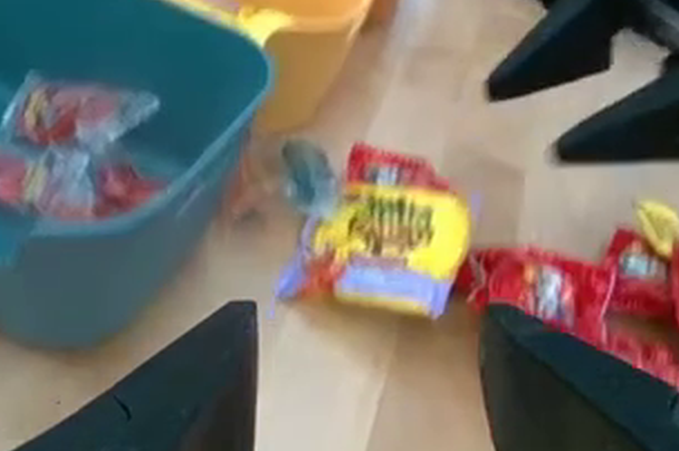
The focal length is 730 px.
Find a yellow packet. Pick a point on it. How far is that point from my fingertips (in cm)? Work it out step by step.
Where the fingertips would meet: at (383, 332), depth ≈ 11.0 cm
Yellow packet: at (383, 253), depth ≈ 31.3 cm
Ahead = object depth - fingertip depth = 31.3 - 11.0 = 20.3 cm
Right of the fingertips ≈ 1.9 cm
Down from the fingertips ≈ 0.1 cm
Total distance = sqrt(ahead^2 + right^2 + down^2) = sqrt(20.3^2 + 1.9^2 + 0.1^2) = 20.4 cm
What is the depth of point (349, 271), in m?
0.308
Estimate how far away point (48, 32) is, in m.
0.330
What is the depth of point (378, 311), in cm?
31.8
